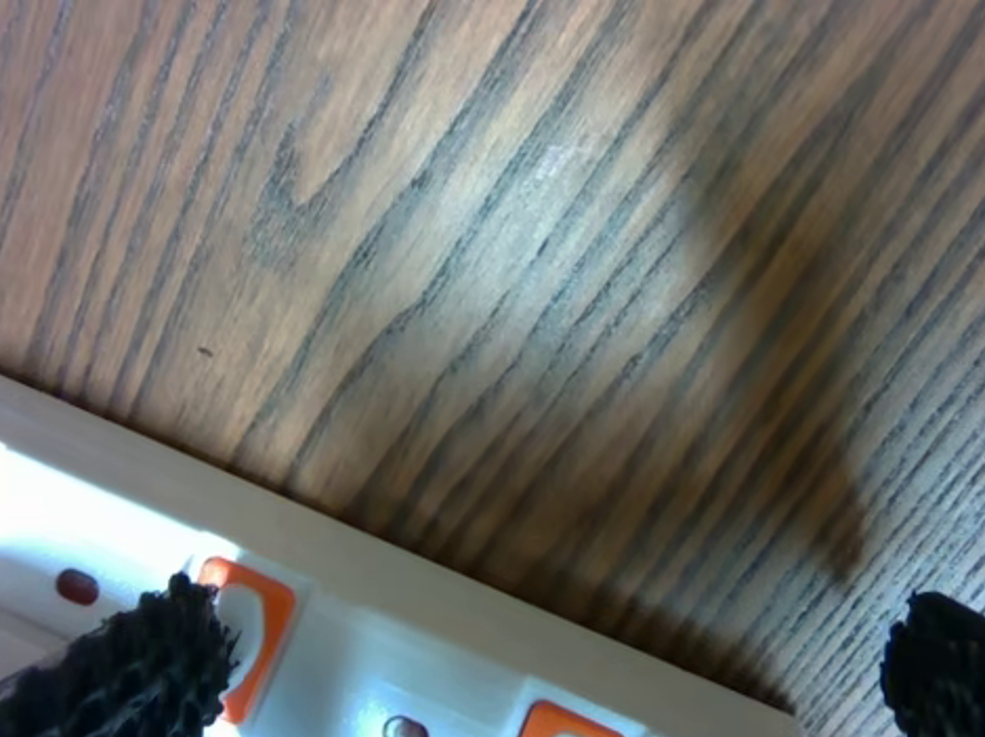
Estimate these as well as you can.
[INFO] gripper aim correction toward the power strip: Left 1 inch, down 0 inches
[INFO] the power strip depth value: 4 inches
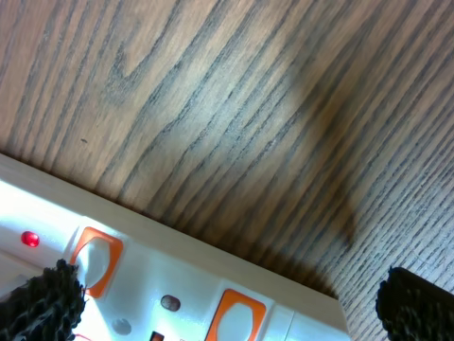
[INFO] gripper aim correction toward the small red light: Left 3 inches, up 0 inches
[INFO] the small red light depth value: 4 inches
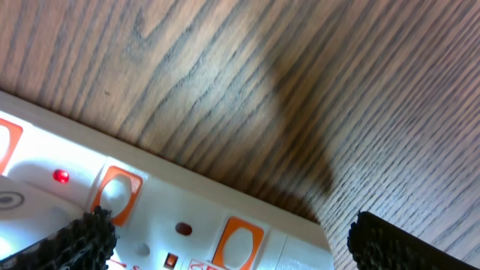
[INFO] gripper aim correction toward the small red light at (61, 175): Left 3 inches, up 1 inch
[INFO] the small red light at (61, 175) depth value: 4 inches
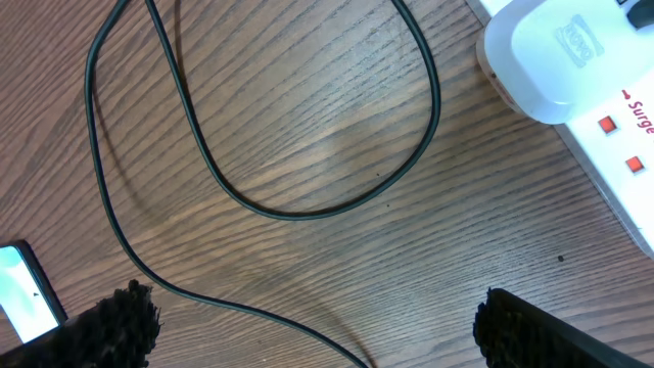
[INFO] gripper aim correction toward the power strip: Right 5 inches, up 1 inch
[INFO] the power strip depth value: 6 inches
